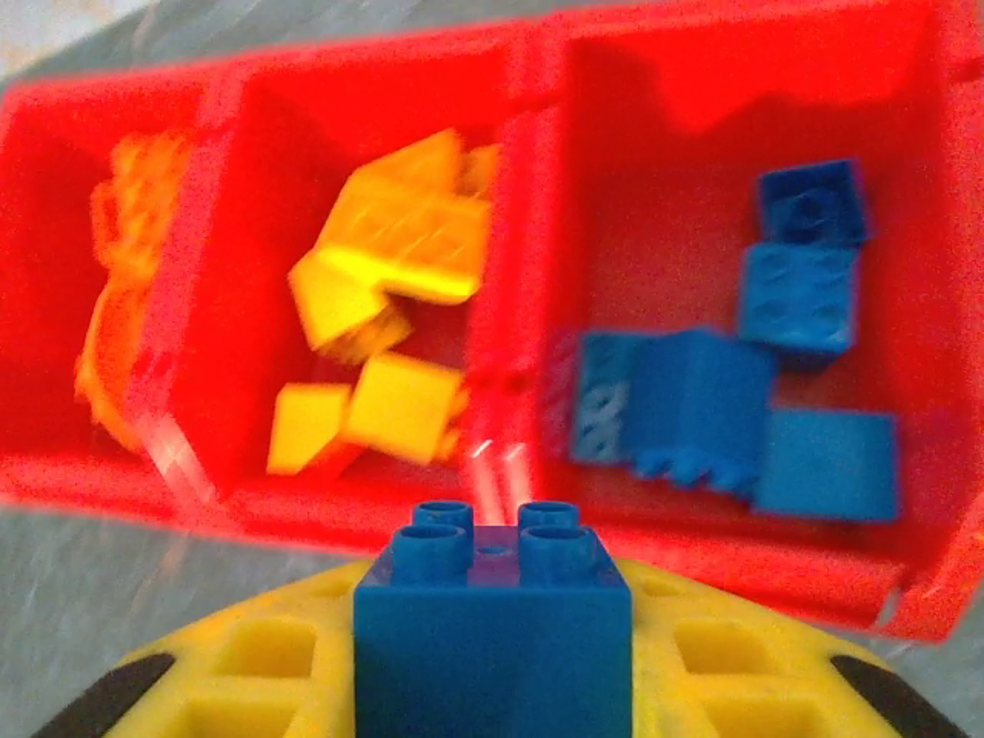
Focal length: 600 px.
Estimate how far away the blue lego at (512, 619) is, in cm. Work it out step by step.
Physical size ≈ 3.2 cm
Opposite edges: (354, 619), (632, 619)
Size in the image = 632 - 354 = 278 px
Distance = focal length * physical size / size in the image = 600 * 3.2 / 278 = 6.9 cm
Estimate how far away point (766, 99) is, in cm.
20.4
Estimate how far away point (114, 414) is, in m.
0.24
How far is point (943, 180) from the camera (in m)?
0.15
